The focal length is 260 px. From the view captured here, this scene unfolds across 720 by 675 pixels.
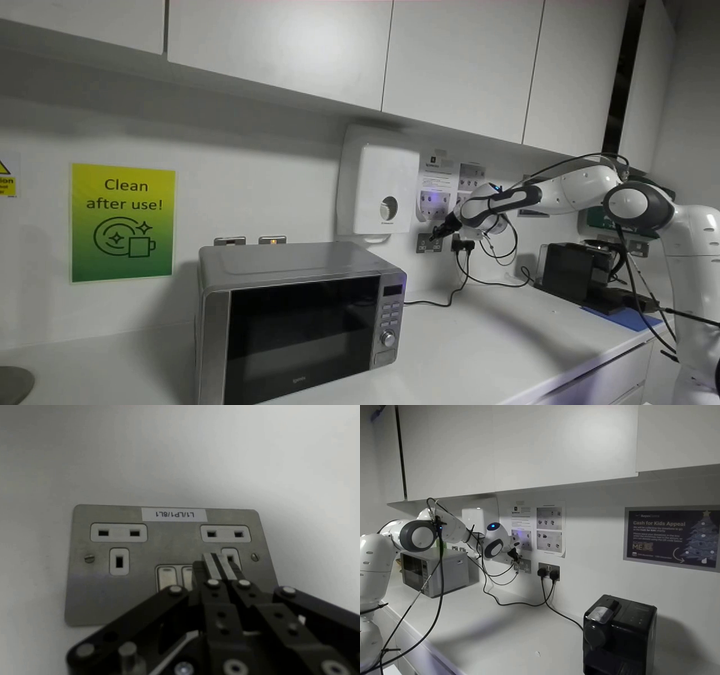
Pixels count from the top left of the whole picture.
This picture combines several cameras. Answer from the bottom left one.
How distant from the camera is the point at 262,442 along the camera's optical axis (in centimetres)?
26.4

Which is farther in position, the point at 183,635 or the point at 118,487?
the point at 118,487

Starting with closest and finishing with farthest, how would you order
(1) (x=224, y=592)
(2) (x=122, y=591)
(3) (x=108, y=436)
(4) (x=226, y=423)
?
(1) (x=224, y=592) < (2) (x=122, y=591) < (3) (x=108, y=436) < (4) (x=226, y=423)

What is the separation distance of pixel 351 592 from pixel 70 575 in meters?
0.20

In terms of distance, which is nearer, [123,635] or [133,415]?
[123,635]

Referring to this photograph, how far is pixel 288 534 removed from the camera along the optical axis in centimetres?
22.0

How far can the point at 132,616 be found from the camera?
0.329 ft

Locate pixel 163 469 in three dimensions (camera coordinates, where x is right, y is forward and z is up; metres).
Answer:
(-0.014, 0.222, 0.060)

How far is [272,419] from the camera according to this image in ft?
0.93

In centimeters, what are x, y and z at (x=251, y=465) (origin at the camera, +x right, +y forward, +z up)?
(6.5, 24.6, 6.9)

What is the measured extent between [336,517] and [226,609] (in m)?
0.19

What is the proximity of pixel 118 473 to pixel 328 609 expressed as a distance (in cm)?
16.9

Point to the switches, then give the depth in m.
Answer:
(166, 577), 0.180 m

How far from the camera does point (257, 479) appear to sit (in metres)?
0.24

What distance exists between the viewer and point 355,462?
281mm

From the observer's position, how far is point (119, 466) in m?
0.21

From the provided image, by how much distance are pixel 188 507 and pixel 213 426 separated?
102 mm

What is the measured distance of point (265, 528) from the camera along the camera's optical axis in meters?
0.22
